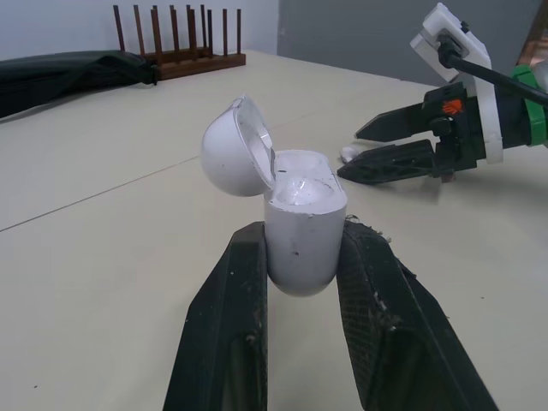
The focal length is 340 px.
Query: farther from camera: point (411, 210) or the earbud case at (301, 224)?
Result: point (411, 210)
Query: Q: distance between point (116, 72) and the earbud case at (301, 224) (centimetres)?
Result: 49.0
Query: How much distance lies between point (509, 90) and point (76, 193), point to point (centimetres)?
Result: 29.6
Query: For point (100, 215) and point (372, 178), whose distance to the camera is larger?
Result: point (372, 178)
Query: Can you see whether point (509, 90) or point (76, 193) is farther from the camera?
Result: point (76, 193)
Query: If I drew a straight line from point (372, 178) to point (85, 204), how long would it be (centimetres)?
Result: 21.0
